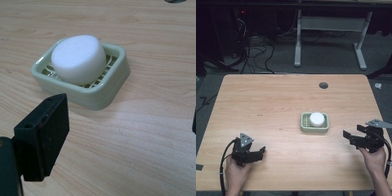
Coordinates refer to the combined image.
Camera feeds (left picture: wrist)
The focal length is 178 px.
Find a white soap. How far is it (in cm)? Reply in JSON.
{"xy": [78, 58], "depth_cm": 20.4}
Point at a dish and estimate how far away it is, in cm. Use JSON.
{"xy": [107, 92], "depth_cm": 20.7}
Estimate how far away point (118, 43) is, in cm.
29.2
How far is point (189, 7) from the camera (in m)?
0.31
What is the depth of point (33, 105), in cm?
24.5
